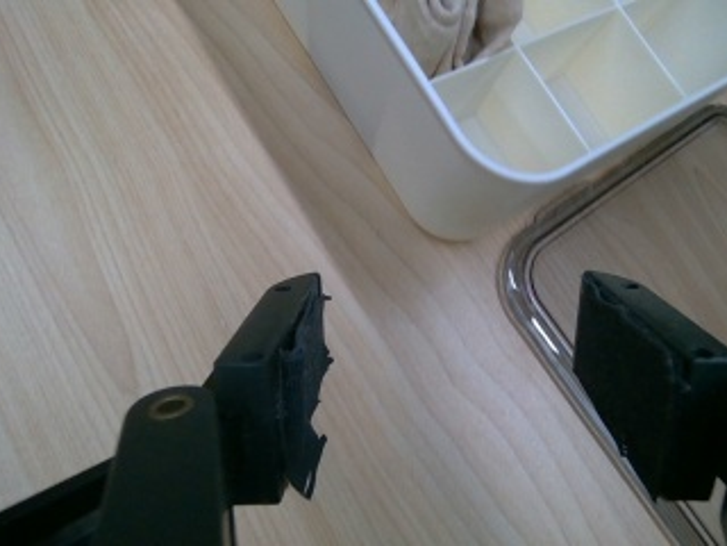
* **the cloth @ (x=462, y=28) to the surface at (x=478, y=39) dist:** 0.012 m.
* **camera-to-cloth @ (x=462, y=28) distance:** 0.184 m.
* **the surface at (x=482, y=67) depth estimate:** 0.196 m.
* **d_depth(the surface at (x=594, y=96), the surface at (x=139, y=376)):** 0.057 m.
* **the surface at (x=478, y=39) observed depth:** 0.193 m.
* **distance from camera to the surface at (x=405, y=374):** 0.202 m.
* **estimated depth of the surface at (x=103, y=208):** 0.203 m.
